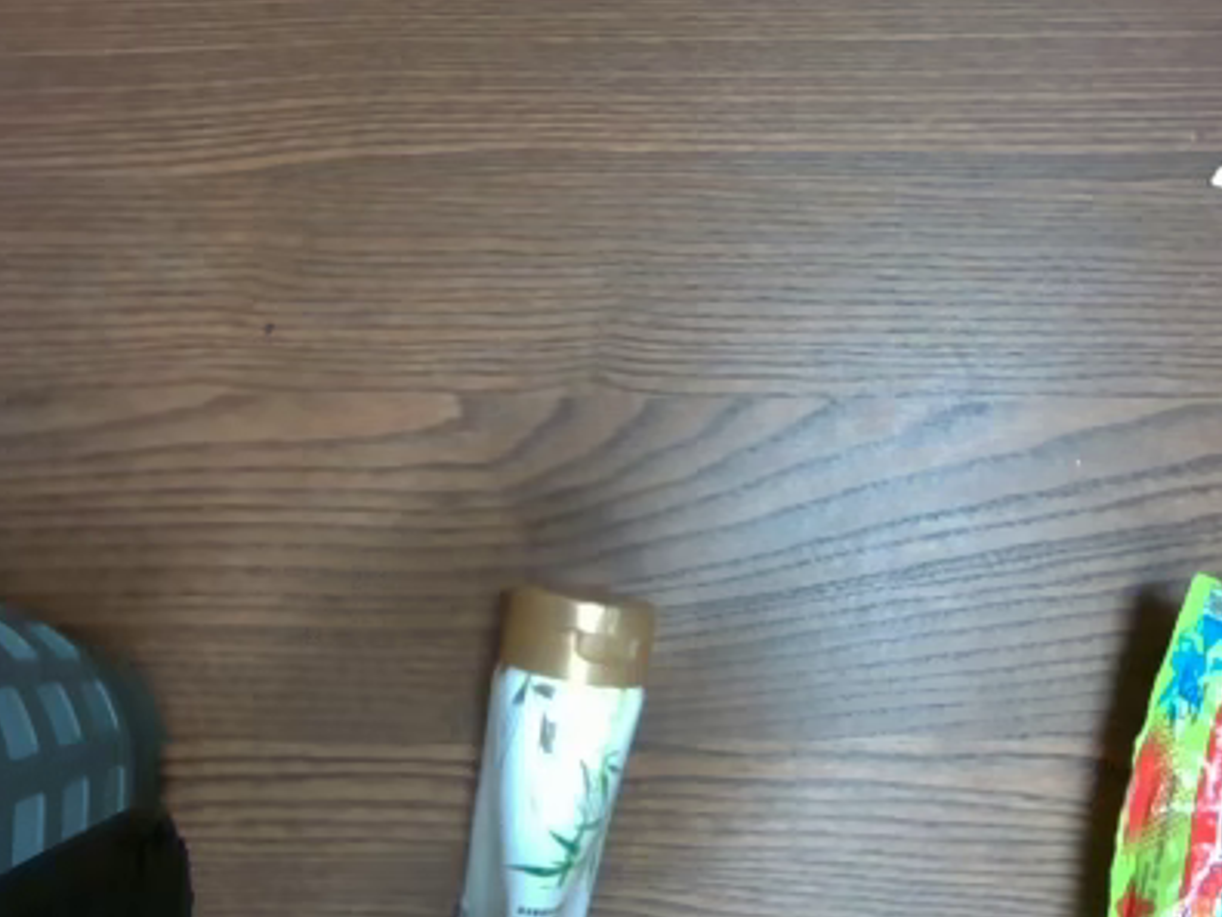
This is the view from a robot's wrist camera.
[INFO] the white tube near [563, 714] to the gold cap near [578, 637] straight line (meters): 0.023
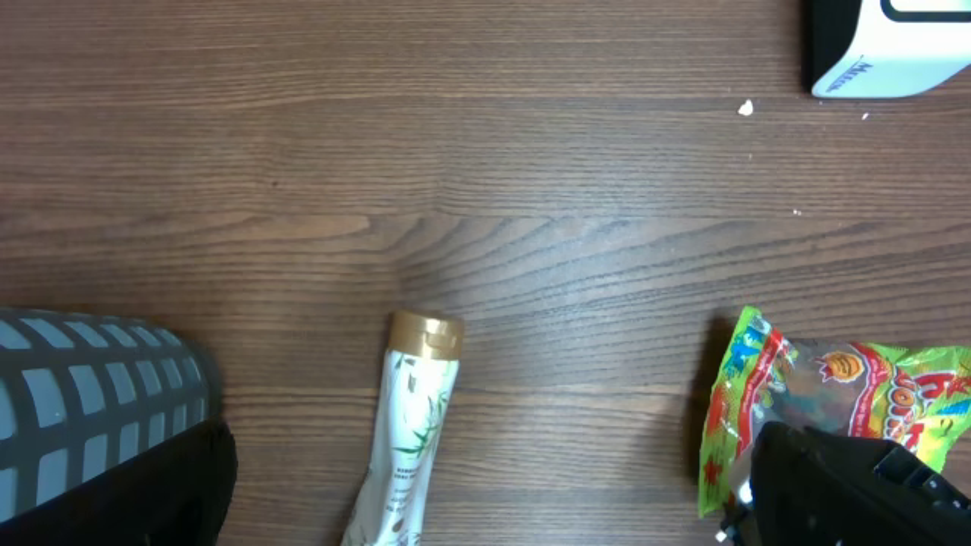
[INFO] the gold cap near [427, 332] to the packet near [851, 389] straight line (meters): 0.266
